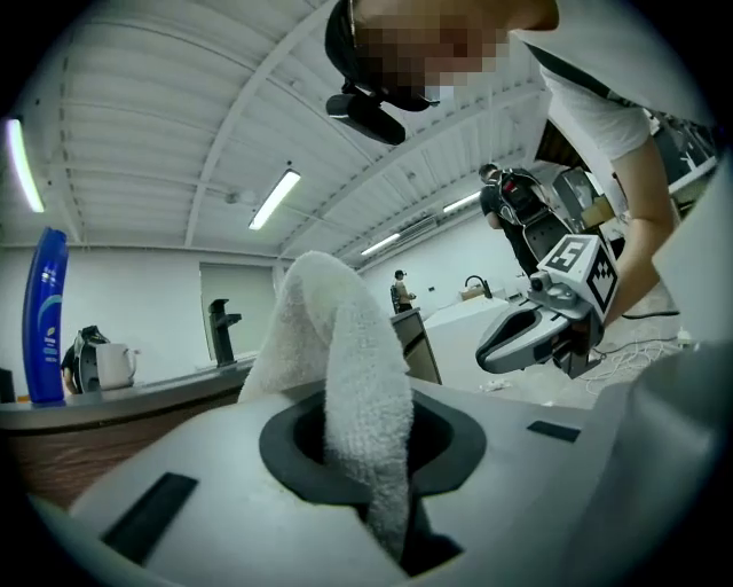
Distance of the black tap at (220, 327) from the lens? 0.4m
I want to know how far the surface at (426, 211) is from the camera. 4.3m
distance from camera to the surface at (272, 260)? 3.7m
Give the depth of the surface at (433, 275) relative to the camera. 5.1m
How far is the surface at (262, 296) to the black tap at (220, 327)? 3.6m
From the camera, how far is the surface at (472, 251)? 4.5m
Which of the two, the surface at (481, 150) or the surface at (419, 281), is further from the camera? the surface at (419, 281)
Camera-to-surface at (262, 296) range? 3.5m
